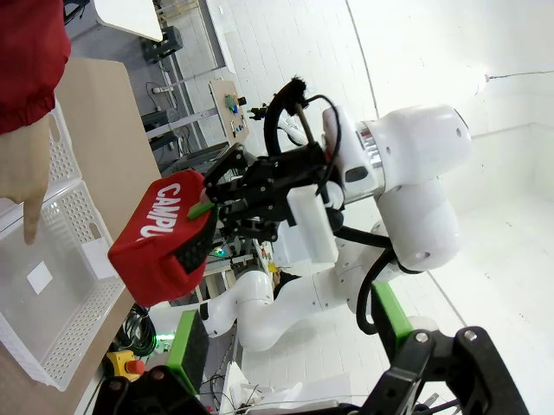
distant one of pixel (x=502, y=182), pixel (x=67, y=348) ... Pixel (x=502, y=182).
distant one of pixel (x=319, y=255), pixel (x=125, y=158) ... Pixel (x=125, y=158).
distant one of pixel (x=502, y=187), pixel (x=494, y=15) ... Pixel (x=502, y=187).
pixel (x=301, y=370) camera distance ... 2.91 metres.
